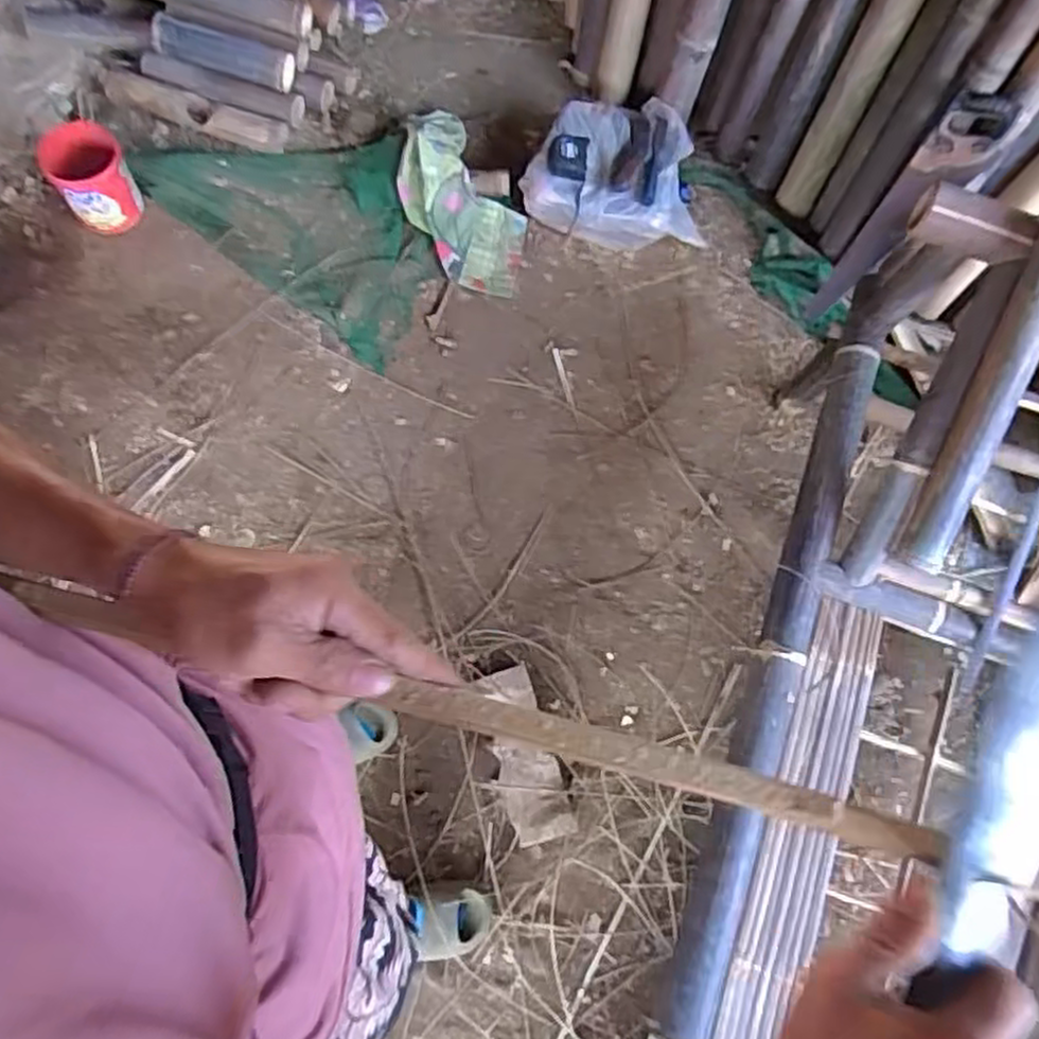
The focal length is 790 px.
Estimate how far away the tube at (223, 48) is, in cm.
158.6
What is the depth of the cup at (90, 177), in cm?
151.9
